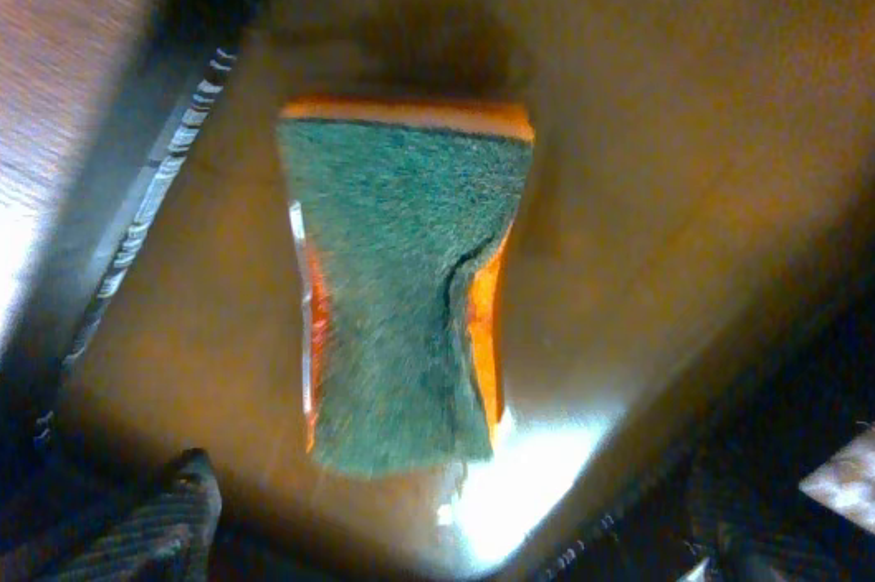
I need the approach-axis distance from the fingertips to the sponge. Use centimetres. Digits only. Don't guess: give "N/A" if it isn't shown.

5.0

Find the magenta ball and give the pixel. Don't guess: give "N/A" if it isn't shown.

N/A

